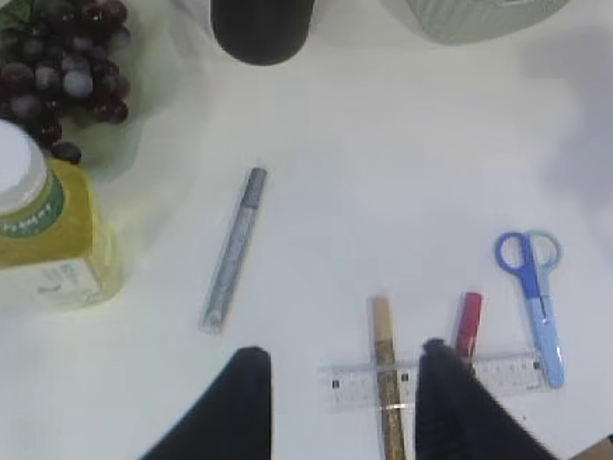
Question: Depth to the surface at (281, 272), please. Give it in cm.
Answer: 51.0 cm

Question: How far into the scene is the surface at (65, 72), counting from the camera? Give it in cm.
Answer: 46.0 cm

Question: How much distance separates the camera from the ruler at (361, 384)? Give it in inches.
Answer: 19.3 in

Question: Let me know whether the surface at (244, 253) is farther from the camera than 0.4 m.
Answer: yep

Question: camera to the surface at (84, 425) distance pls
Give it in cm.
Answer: 46.4 cm

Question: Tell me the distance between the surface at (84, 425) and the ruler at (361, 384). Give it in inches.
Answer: 7.3 in

